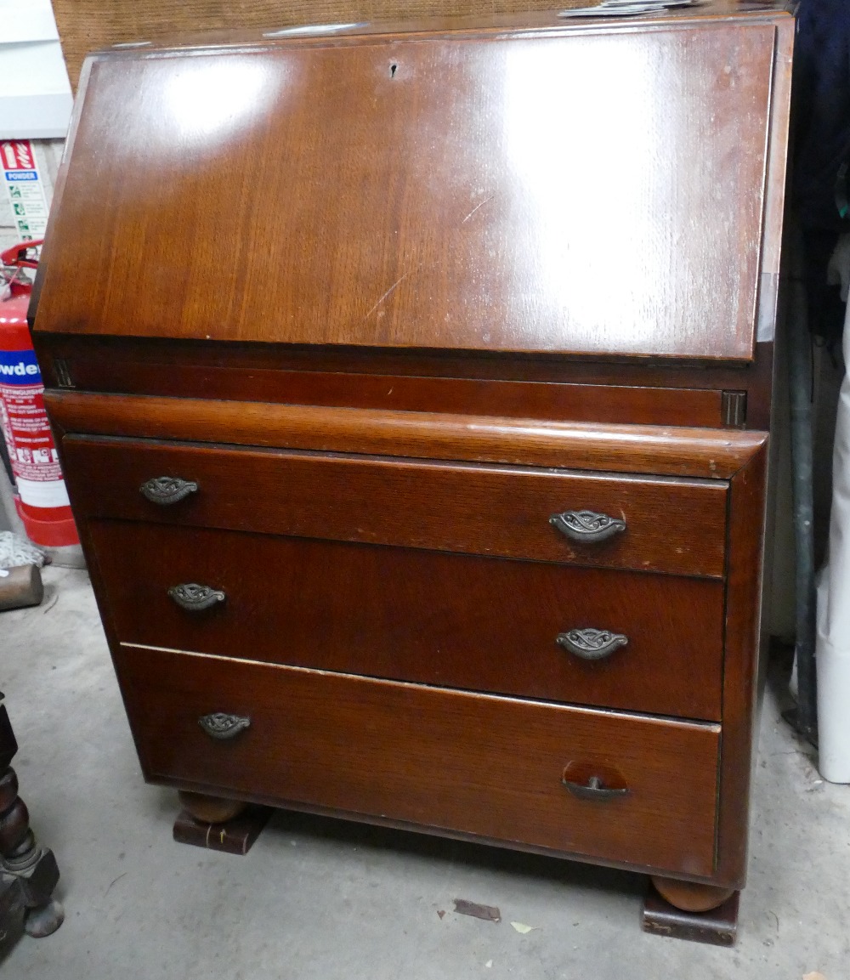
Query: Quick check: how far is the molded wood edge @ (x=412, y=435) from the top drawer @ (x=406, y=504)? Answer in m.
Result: Best guess: 0.08 m.
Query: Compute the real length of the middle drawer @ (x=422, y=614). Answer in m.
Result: 0.68 m, roughly.
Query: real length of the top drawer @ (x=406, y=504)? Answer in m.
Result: Around 0.69 m, longest side.
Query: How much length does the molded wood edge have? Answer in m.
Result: Best guess, 0.72 m.
